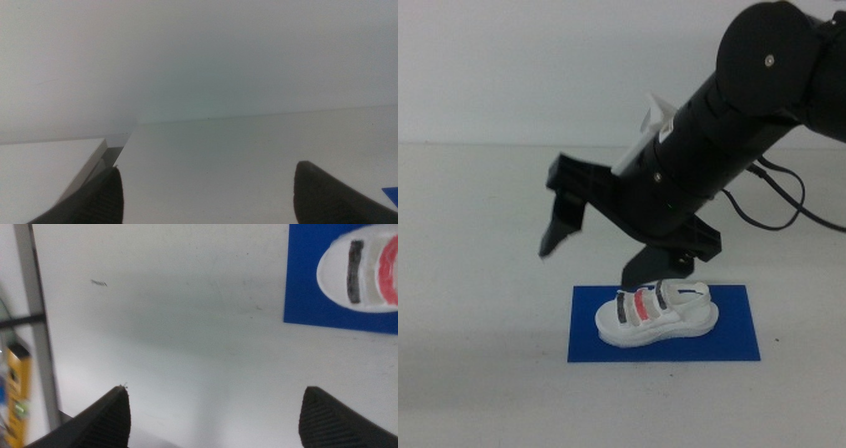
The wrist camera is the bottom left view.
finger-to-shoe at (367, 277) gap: 6 in.
